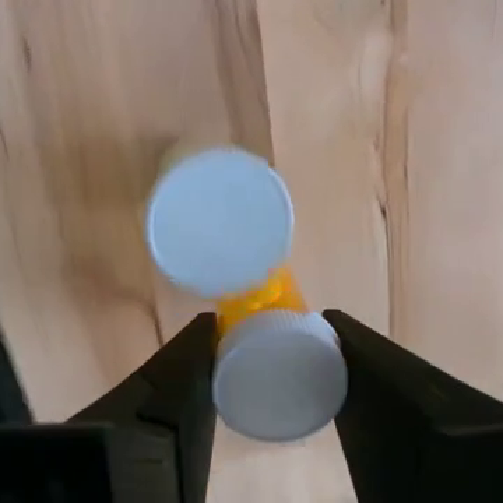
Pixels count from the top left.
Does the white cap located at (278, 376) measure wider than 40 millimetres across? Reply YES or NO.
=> NO
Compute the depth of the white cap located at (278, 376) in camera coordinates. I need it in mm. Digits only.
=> 81
